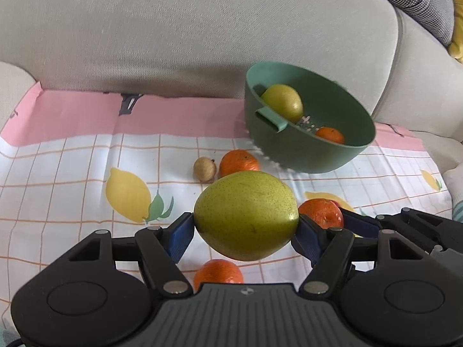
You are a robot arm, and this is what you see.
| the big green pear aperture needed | 2.2 inches |
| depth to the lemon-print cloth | 9.3 inches |
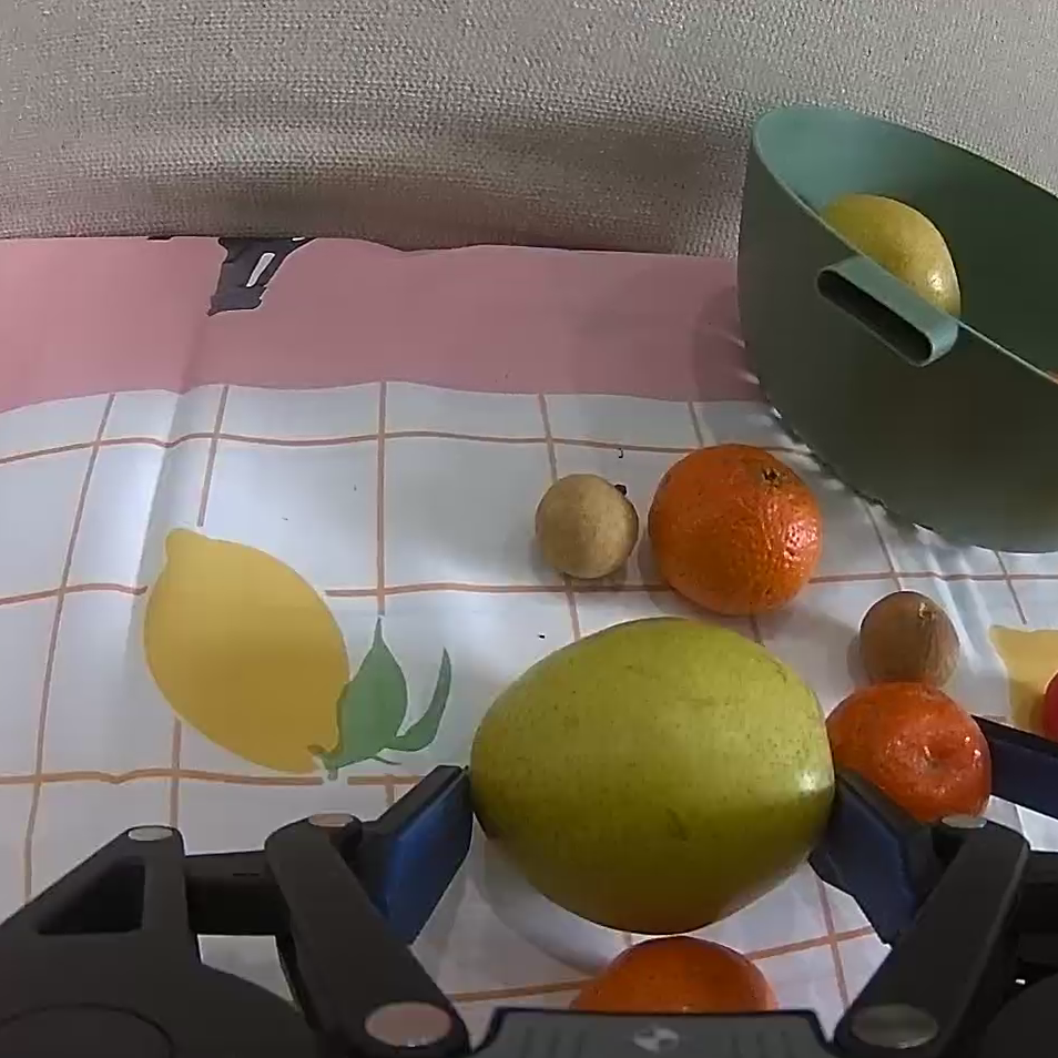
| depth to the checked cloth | 7.1 inches |
